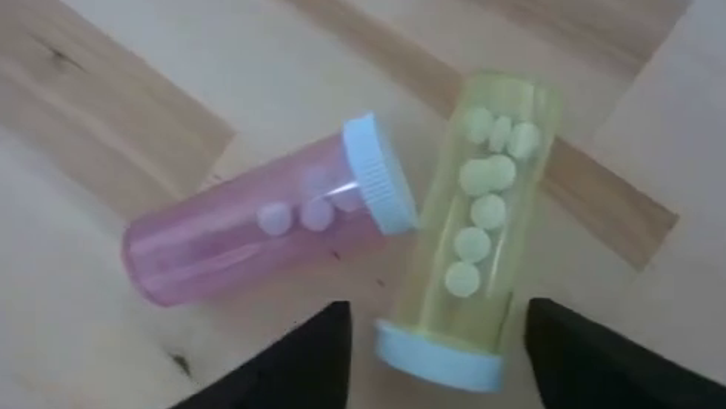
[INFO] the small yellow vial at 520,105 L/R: right
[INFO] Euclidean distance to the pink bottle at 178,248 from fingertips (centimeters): 6.3
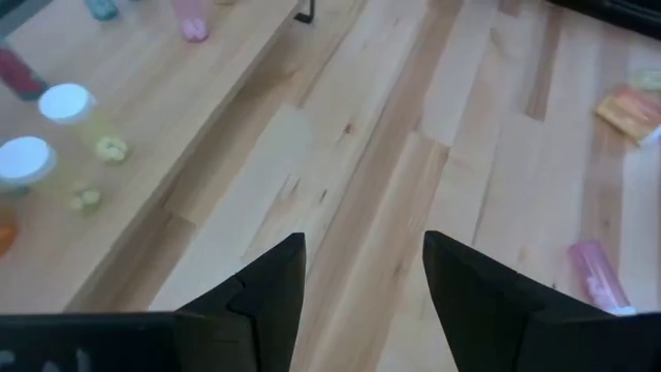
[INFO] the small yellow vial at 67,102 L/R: left
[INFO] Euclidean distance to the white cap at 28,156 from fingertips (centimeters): 19.4
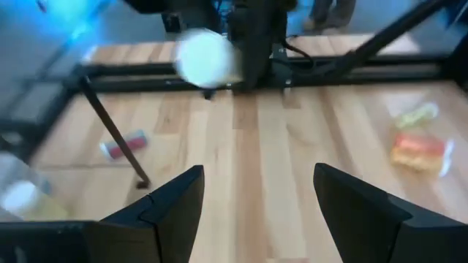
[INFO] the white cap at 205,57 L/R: left
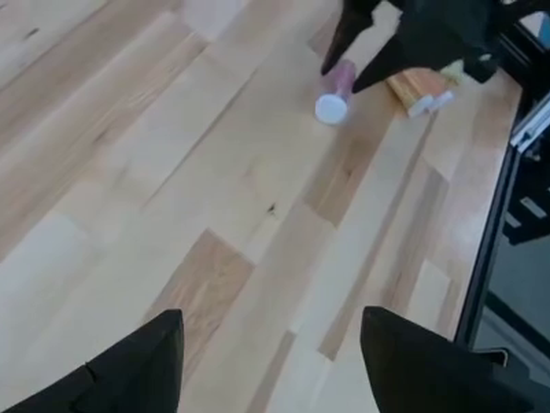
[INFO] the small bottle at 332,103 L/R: right
